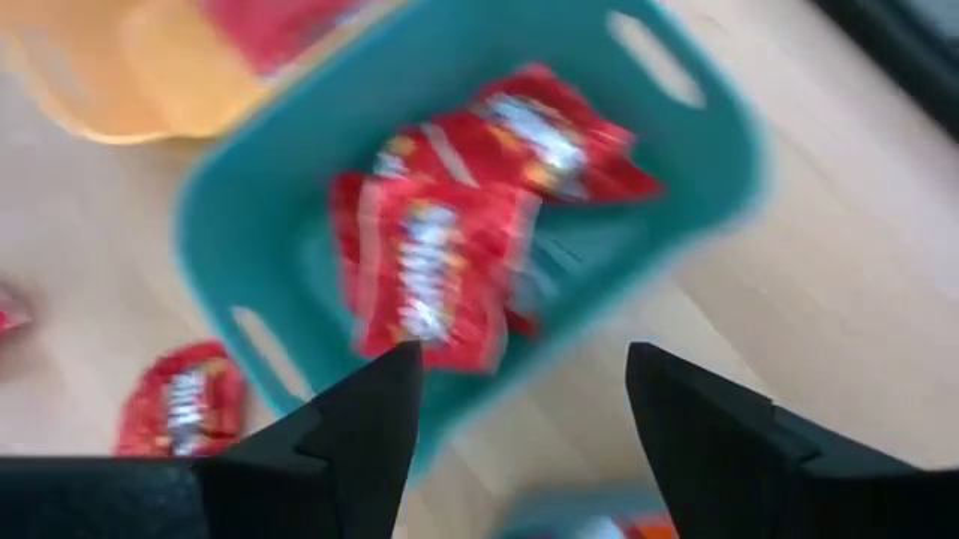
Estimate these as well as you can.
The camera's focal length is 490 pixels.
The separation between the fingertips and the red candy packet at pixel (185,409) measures 20.8 centimeters.
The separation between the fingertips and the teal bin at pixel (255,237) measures 15.8 centimeters.
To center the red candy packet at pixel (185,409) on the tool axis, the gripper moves 15.7 centimeters to the left and 9.2 centimeters down.
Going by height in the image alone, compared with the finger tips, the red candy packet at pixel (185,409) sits lower.
